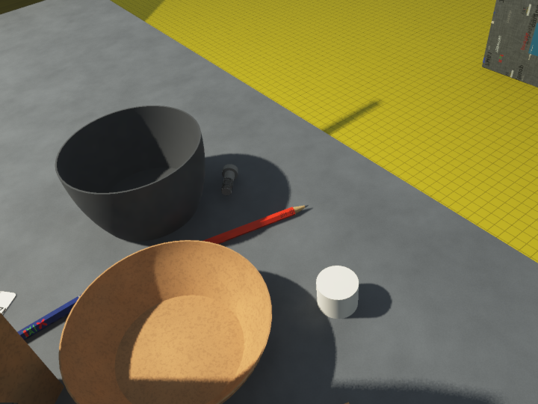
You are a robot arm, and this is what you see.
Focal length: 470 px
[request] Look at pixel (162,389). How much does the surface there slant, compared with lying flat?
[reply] 0°
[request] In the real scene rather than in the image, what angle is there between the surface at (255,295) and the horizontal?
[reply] 60°
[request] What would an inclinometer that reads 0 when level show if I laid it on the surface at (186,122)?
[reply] 88°
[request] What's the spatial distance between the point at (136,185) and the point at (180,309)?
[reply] 15.7 cm
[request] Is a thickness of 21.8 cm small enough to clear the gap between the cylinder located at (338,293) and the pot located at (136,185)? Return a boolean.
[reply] false
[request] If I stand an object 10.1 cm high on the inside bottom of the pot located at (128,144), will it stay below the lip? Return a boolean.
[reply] false
